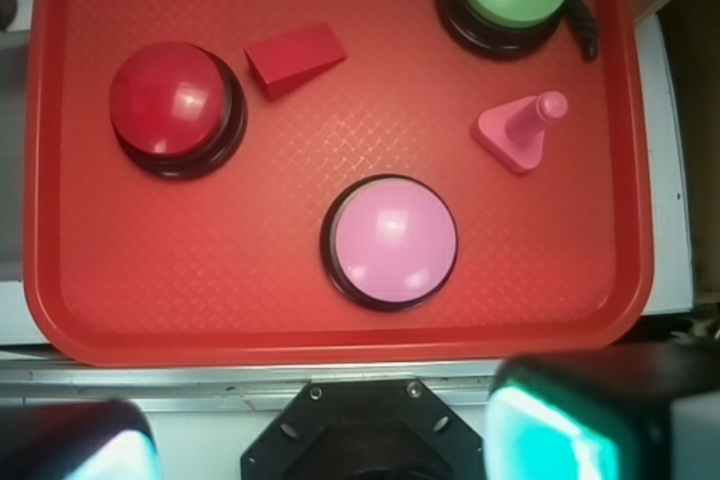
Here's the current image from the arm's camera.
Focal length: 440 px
Operator: depth of the pink button at [392, 241]
Robot: From the look of it, the pink button at [392, 241] is 25cm from the camera.
Operator: Planning a pinch grasp: is the red wedge block narrower than the 4.8cm finger gap?
Robot: Yes
Operator: Measure how far the red button at [173, 103] and the red wedge block at [293, 59] are from each other.
Robot: The distance separating the red button at [173, 103] and the red wedge block is roughly 8cm.
Operator: At what distance from the camera does the red button at [173, 103] appear?
Robot: The red button at [173, 103] appears at a camera distance of 25cm.
